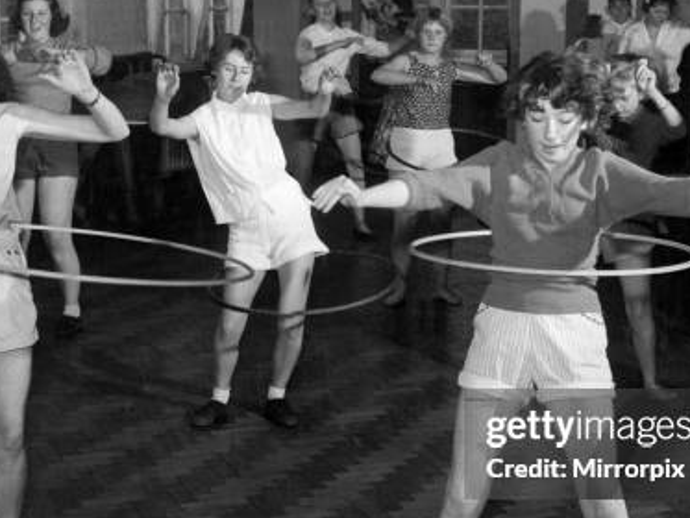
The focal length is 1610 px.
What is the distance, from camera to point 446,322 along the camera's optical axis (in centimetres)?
835

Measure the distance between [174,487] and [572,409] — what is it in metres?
2.15

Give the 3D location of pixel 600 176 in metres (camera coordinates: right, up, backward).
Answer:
(0.64, 0.21, -4.05)

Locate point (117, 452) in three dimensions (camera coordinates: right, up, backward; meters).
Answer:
(-0.88, -0.75, -6.20)

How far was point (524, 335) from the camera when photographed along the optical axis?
13.4 ft

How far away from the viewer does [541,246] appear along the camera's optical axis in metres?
4.10

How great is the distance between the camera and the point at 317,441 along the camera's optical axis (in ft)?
20.9

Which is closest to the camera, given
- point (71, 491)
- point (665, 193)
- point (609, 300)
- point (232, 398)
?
point (665, 193)

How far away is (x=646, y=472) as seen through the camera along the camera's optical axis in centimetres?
606

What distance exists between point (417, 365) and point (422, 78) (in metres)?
1.54

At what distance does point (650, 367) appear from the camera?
688cm

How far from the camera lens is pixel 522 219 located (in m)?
4.11

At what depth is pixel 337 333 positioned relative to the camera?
8.10 m

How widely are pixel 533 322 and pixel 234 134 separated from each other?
2.47 m

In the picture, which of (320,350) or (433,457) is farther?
(320,350)

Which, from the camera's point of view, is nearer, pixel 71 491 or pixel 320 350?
pixel 71 491

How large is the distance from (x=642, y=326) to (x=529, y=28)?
9.51 metres

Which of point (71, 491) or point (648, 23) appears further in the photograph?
point (648, 23)

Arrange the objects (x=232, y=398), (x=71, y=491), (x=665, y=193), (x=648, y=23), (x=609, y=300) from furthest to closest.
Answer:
1. (x=648, y=23)
2. (x=609, y=300)
3. (x=232, y=398)
4. (x=71, y=491)
5. (x=665, y=193)

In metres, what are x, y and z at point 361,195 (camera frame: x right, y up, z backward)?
(0.04, 0.16, -4.10)

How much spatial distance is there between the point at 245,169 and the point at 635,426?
76.6 inches

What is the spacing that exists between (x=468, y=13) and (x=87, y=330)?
28.4 ft

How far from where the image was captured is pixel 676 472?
6.02m
